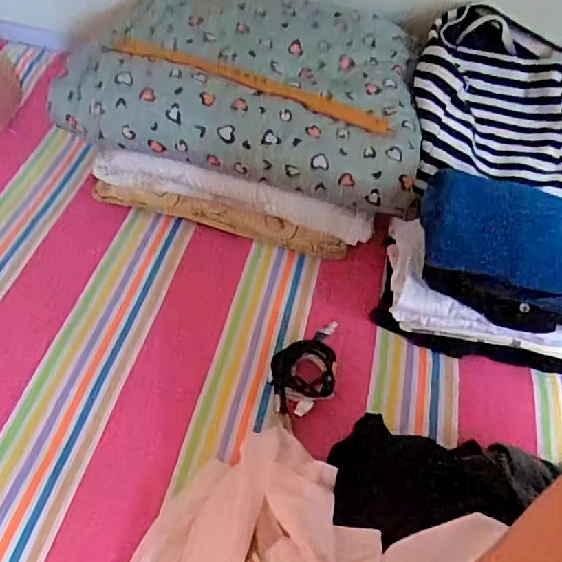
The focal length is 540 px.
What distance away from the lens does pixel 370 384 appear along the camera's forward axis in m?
0.798

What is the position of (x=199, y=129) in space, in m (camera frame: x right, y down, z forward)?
(-0.111, -0.204, 0.721)

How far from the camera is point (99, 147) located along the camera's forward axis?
777 mm

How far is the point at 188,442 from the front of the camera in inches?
27.06

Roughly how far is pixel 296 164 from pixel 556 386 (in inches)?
18.66

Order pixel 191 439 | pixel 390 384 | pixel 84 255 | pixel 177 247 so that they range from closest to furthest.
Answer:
pixel 191 439 → pixel 390 384 → pixel 177 247 → pixel 84 255

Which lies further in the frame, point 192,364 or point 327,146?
point 192,364

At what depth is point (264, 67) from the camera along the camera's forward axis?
78.0cm

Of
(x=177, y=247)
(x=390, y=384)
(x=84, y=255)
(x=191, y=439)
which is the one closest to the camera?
(x=191, y=439)

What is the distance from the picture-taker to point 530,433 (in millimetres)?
766

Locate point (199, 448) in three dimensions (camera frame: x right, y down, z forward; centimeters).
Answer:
(-10.2, 21.0, 67.9)

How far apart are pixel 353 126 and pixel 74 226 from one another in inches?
19.93

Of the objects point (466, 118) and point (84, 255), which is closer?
point (466, 118)

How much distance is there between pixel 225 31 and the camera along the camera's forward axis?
2.573ft

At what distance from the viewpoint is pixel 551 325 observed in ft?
2.221

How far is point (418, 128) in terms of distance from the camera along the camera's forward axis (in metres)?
0.806

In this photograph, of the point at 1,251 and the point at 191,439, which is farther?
the point at 1,251

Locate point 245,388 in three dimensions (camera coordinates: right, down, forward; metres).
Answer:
(-0.046, 0.141, 0.711)

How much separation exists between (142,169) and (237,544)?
521 millimetres

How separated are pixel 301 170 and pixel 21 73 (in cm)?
70.0

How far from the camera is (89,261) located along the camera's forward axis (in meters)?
0.974

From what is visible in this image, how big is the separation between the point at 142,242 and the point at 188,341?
0.184m

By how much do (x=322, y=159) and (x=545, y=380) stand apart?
43.6 centimetres
